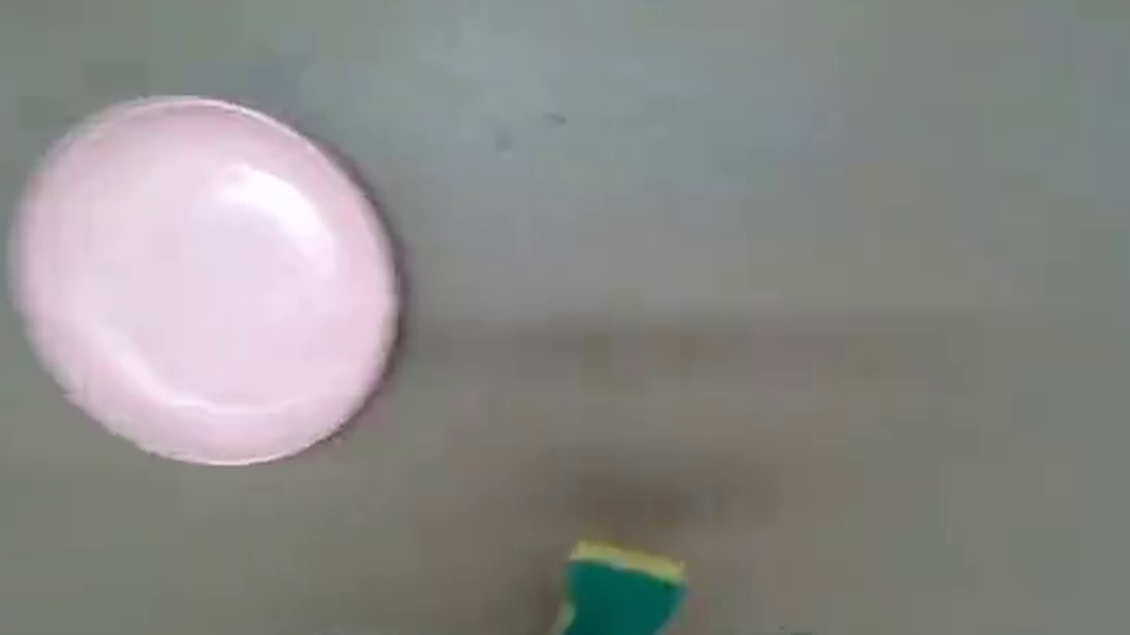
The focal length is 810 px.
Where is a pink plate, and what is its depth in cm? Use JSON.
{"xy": [206, 281], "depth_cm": 45.5}
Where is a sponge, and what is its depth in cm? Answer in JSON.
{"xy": [625, 592], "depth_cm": 48.2}
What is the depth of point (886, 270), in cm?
46.1
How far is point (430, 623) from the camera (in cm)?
51.2
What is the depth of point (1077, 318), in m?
0.47
